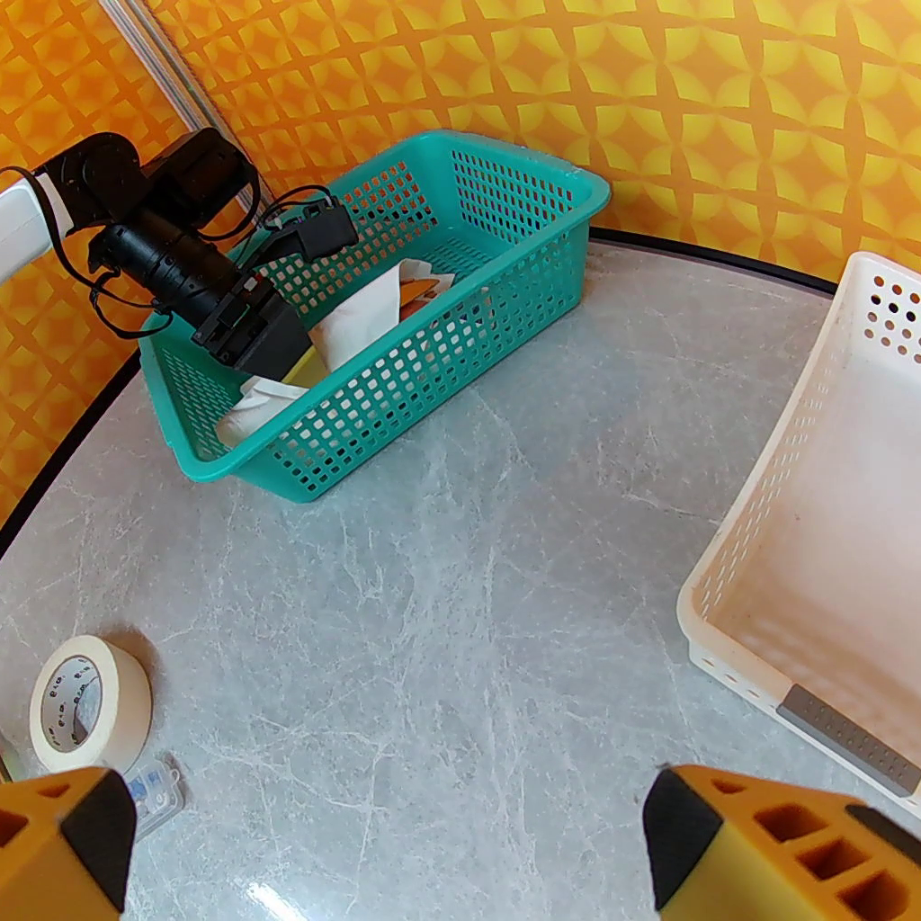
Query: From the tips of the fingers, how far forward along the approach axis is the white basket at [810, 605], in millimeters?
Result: 145 millimeters.
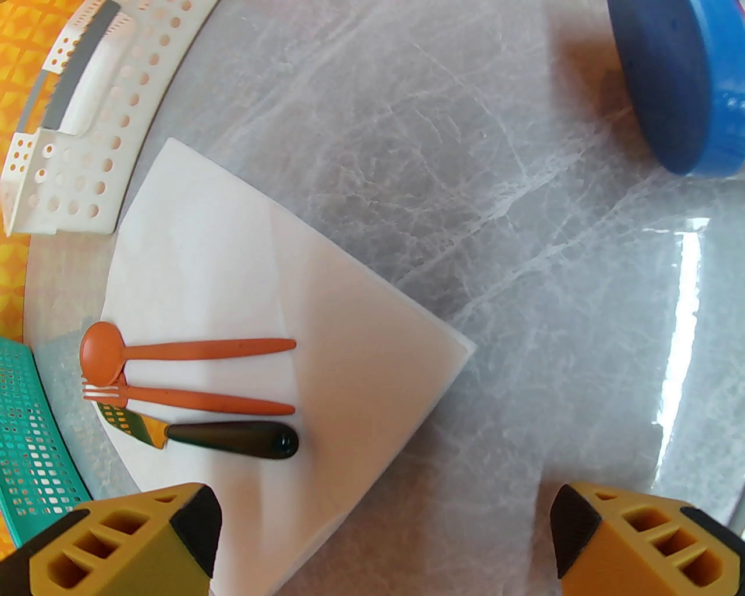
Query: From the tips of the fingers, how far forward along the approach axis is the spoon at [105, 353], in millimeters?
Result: 103 millimeters.
